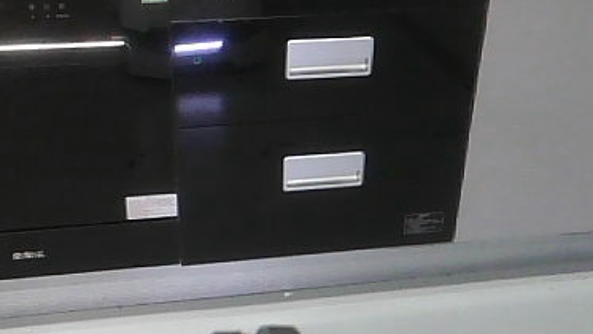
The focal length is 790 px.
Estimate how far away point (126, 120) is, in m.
1.437
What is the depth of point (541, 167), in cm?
163.8
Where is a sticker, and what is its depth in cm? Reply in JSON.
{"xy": [151, 205], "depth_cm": 153.1}
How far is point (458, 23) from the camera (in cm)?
145.6
